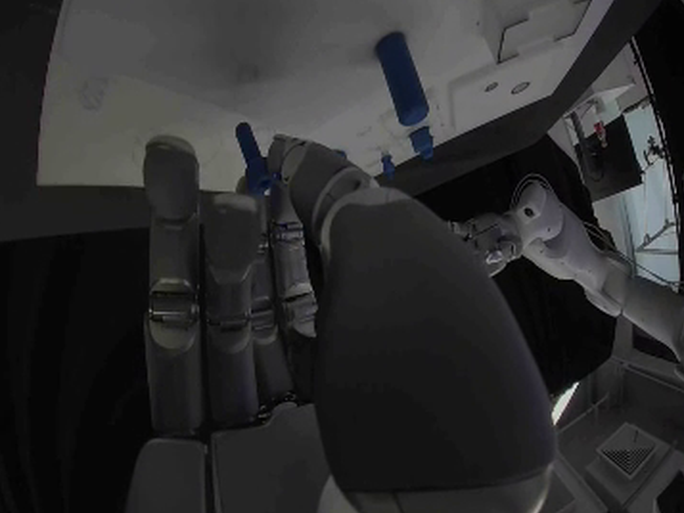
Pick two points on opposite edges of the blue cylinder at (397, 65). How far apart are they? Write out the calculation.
Real span ≈ 3.9 cm
Opposite edges: (387, 34), (417, 123)
Span in pixels = sqrt((417 - 387)^2 + (123 - 34)^2) = 94 px
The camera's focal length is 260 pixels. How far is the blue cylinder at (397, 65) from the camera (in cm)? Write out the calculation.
Depth = focal length * real span / span in pixels = 260 * 3.9 / 94 = 10.8 cm
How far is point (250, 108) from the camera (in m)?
0.128
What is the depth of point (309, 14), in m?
0.085
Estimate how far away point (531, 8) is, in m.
0.097
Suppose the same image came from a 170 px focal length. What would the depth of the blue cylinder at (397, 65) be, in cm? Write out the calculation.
Depth = focal length * real span / span in pixels = 170 * 3.9 / 94 = 7.1 cm
